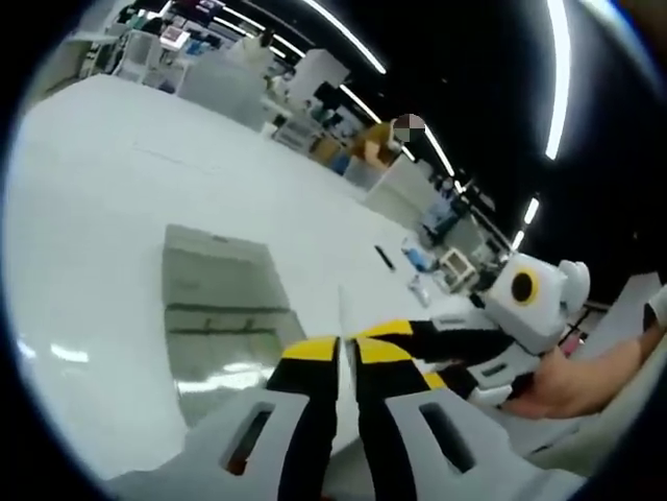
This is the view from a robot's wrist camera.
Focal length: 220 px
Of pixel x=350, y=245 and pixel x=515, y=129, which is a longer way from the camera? I'd go with pixel x=515, y=129.
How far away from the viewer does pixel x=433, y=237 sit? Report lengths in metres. It's roughly 2.03 meters from the lens.
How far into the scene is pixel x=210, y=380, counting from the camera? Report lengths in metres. It's roughly 0.16 meters from the lens.
